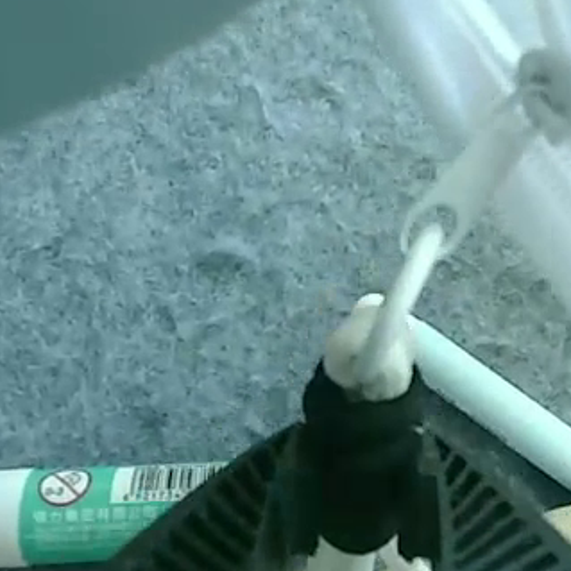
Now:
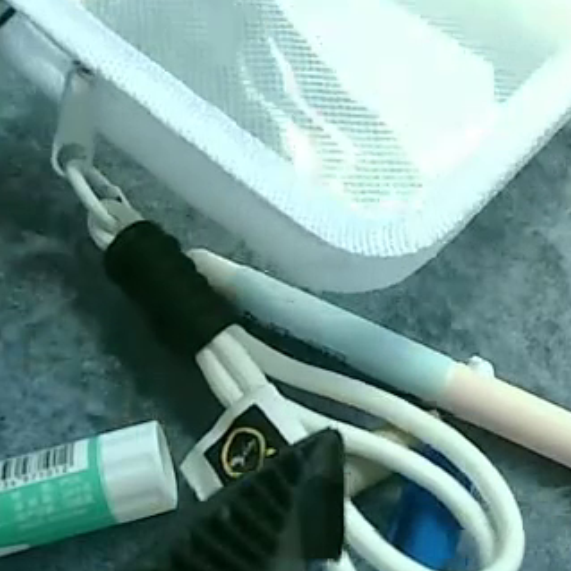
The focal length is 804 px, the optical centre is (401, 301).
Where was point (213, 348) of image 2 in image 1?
moved
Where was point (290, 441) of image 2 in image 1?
hidden
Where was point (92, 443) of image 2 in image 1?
hidden
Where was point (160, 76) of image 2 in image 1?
moved
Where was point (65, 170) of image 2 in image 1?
moved
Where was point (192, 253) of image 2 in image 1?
moved
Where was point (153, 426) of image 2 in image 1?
hidden
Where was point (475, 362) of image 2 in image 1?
out of view
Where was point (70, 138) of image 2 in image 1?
moved
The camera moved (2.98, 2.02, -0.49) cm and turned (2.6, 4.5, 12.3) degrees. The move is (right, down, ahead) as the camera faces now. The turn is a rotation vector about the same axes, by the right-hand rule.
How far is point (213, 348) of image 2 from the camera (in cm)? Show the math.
In image 1: it moved, so can't triangulate
Estimated depth ≈ 18.3 cm
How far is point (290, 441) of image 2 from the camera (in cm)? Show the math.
In image 1: hidden, so can't triangulate
Estimated depth ≈ 17.2 cm
